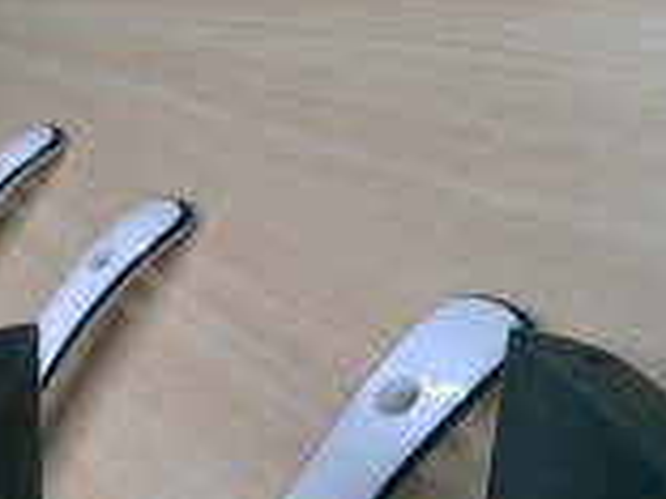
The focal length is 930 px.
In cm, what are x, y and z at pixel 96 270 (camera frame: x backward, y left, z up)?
(-19.1, 5.0, -0.4)

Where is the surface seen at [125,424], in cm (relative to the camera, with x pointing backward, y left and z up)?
(-17.7, 4.1, -3.4)

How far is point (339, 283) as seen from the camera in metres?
0.162

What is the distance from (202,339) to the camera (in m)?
0.176

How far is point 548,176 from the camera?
5.81 inches

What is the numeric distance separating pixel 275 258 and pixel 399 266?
0.029 metres

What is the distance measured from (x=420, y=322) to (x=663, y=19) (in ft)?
0.188

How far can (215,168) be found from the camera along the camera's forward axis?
19.9 cm

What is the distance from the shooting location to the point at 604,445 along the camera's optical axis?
81mm

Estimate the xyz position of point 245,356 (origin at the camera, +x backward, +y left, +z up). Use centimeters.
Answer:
(-16.7, 1.6, -1.9)

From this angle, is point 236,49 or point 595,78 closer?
point 595,78

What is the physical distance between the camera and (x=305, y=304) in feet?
0.539

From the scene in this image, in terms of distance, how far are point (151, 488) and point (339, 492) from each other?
51 mm

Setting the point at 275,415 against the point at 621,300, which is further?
the point at 275,415

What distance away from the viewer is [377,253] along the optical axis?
16.0cm

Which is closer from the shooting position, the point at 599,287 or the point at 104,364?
the point at 599,287

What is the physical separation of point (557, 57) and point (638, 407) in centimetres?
8.7

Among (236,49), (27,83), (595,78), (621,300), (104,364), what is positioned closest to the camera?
(621,300)

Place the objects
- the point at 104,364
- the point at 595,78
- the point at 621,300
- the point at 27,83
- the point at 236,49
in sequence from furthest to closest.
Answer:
the point at 27,83 → the point at 236,49 → the point at 104,364 → the point at 595,78 → the point at 621,300

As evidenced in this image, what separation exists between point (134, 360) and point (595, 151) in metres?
0.095

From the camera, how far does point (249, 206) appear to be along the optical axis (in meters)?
0.186

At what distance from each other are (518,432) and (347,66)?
108mm

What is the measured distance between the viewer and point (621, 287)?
0.433ft
